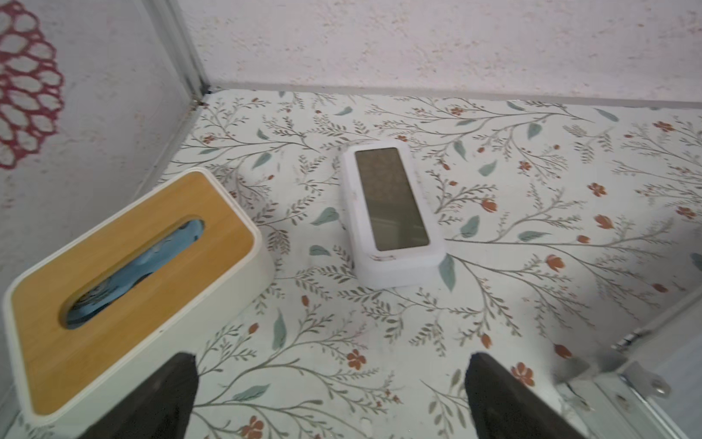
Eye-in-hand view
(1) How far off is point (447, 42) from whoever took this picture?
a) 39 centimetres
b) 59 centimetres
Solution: a
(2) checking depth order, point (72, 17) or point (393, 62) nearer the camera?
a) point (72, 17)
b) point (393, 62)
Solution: a
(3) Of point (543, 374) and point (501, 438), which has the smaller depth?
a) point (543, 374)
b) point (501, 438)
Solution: b
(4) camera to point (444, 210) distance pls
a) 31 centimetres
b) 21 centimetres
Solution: a
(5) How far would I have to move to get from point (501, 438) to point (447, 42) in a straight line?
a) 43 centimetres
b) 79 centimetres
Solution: a
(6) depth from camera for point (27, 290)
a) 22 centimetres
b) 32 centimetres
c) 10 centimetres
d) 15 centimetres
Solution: a
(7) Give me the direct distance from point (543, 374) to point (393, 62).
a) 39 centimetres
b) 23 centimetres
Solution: a
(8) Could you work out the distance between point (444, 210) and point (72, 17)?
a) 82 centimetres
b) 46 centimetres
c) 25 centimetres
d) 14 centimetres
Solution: b
